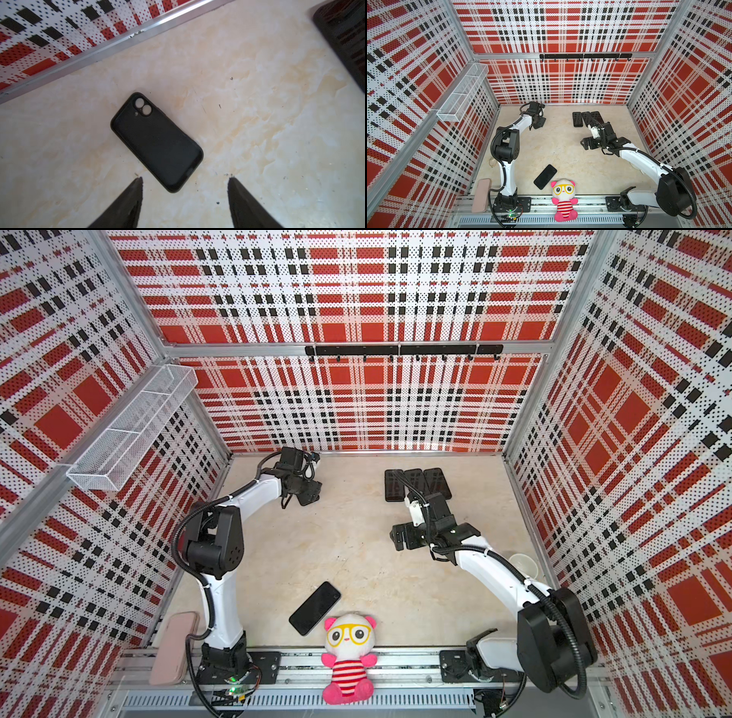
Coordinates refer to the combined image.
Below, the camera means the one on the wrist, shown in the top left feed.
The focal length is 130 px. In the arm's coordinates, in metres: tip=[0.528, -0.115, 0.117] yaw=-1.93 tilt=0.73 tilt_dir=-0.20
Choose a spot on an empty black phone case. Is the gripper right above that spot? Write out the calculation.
Empty black phone case: pixel (156, 141)
Where the gripper would land: (192, 167)
Gap right in the image ≈ -0.057 m
Gap up in the image ≈ 0.035 m
Image right, in the arm's axes = (cos(yaw), sin(yaw)) = (cos(-1.93), sin(-1.93)) = (-0.352, -0.936)
Image up, in the arm's axes = (-sin(yaw), cos(yaw)) = (0.936, -0.352)
Move = gap right · image right + gap up · image up = -0.057 · (-0.352, -0.936) + 0.035 · (0.936, -0.352) = (0.053, 0.041) m
Goal = tip + move = (0.528, -0.115) + (0.053, 0.041) = (0.581, -0.074) m
Distance to move = √(0.053² + 0.041²) = 0.067 m
Lined up (within 0.02 m)? 0.067 ≥ 0.02, so no
